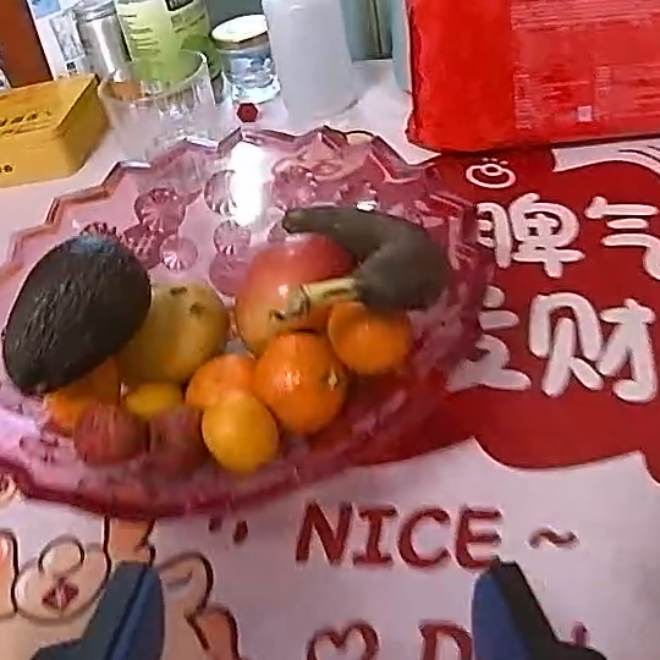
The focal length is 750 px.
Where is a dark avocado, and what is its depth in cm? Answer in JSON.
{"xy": [77, 311], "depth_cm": 30.7}
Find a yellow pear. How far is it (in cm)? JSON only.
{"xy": [175, 333], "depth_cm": 36.1}
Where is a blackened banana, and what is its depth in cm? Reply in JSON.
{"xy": [377, 249], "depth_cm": 32.6}
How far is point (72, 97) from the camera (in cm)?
58.7
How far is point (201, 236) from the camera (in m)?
0.453
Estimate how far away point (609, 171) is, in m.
0.482
